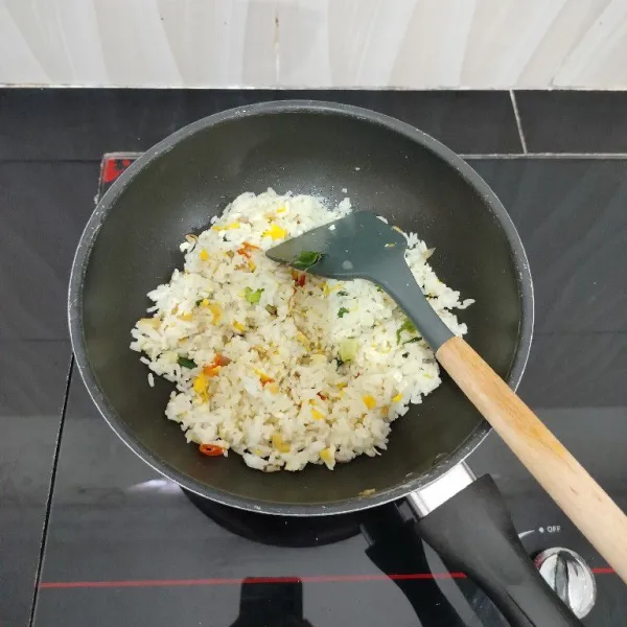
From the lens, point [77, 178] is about 705 mm away.
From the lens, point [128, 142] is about 723 mm away.
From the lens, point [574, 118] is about 762 mm away.
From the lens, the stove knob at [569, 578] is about 566 mm away.
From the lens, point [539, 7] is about 696 mm away.
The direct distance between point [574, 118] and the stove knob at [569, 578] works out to 386 mm.
